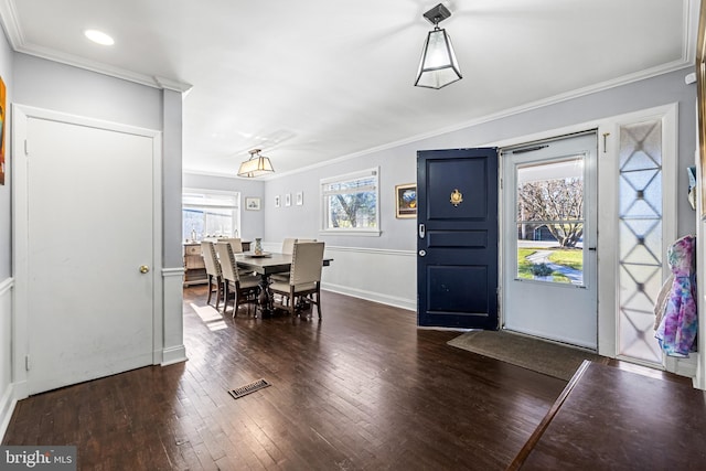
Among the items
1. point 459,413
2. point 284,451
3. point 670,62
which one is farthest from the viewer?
point 670,62

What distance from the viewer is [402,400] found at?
2.22m

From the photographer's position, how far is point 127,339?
2.69 m

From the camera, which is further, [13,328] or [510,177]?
[510,177]

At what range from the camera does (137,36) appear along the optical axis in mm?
2186

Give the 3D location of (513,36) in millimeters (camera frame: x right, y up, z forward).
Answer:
(1090, 1349, 2219)

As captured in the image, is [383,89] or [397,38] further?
[383,89]

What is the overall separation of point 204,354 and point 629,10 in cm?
406

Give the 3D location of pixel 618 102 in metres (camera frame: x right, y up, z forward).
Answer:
(2.33, 1.17, 2.87)

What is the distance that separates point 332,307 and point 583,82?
12.7 ft

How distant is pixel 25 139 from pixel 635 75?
4702mm

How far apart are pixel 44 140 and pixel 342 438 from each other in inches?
113

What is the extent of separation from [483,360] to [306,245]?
2.30 meters

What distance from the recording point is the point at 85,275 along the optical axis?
2512 mm

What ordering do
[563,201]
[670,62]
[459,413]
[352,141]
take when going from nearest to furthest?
[459,413] < [670,62] < [563,201] < [352,141]

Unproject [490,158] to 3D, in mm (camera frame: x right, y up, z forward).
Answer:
(1530, 860, 3639)

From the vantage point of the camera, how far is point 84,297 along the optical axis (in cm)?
251

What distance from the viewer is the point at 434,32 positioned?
1.95 meters

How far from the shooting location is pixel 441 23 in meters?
2.09

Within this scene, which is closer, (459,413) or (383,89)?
(459,413)

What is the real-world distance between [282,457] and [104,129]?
8.79ft

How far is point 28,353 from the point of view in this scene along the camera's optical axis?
2291 millimetres

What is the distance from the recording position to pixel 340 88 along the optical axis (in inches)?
118
